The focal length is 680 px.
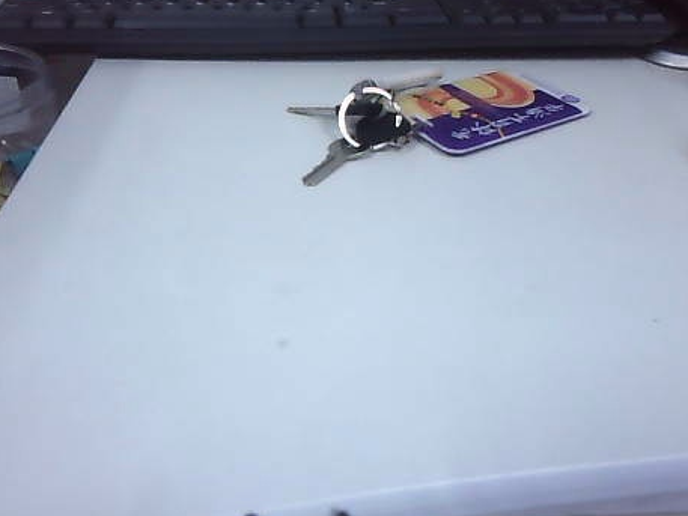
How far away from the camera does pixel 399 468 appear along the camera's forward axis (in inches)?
7.83

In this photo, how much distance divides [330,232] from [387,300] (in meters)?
0.05

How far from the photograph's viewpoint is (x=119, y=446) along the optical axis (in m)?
0.20

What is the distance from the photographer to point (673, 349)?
9.45 inches

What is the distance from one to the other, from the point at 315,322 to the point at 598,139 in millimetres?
211

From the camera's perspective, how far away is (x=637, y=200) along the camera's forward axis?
1.046ft

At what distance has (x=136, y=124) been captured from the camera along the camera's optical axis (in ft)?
1.20

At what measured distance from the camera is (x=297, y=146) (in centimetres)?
35.3

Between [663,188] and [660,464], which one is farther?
[663,188]

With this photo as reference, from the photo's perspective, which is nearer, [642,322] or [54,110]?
[642,322]

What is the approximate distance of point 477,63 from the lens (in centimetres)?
44.5

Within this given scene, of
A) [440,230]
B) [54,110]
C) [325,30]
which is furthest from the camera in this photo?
[325,30]

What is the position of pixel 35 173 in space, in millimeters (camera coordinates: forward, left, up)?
(324, 143, 39)

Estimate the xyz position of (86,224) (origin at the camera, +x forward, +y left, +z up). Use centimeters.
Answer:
(29.2, 10.8, 1.4)

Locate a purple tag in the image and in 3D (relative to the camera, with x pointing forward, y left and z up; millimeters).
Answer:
[491,112], at (379, -82, 82)

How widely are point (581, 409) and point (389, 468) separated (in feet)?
0.22

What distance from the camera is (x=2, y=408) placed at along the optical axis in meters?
0.21

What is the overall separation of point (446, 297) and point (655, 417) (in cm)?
8.3
